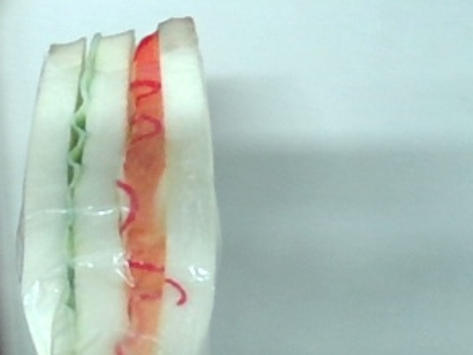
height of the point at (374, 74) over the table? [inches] It's 0in up.
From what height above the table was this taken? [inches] It's 12in up.
